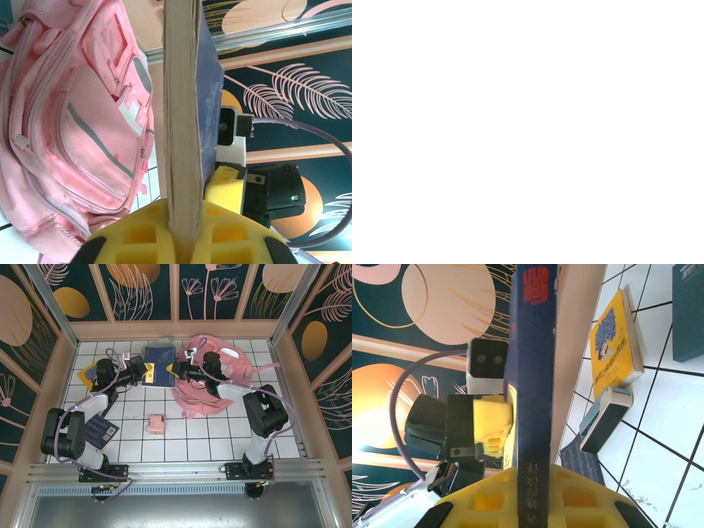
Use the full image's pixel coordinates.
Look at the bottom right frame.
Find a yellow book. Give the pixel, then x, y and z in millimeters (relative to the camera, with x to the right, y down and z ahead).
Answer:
(613, 346), at (173, -104, 438)

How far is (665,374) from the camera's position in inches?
12.24

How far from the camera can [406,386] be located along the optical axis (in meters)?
0.638

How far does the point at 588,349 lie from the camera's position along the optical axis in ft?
1.950

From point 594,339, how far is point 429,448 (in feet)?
1.449

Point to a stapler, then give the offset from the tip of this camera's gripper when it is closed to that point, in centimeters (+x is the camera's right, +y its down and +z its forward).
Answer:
(603,421), offset (13.5, 0.7, 30.0)

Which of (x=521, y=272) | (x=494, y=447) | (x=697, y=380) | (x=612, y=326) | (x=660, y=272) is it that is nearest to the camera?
(x=521, y=272)

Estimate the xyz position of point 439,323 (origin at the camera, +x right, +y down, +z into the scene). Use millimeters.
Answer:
(-249, -212, 610)

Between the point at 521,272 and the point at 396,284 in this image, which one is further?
the point at 396,284

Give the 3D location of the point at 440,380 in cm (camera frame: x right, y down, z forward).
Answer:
(-25.9, -5.4, 64.5)

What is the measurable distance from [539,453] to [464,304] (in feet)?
2.106

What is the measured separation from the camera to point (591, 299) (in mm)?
622

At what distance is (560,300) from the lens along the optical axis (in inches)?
24.71

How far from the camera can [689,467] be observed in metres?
0.251

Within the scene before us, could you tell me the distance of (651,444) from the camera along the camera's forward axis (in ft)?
1.028

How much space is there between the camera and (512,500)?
0.064 m

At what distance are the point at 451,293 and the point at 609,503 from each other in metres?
0.665

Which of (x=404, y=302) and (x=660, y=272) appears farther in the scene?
(x=404, y=302)

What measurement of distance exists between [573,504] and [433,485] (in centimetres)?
28.9
